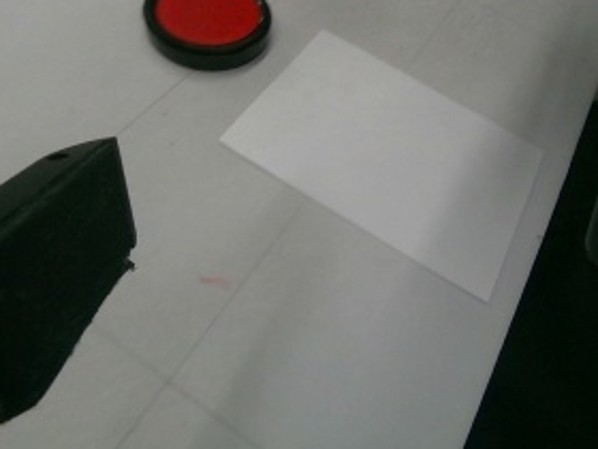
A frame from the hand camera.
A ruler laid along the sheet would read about 15cm.
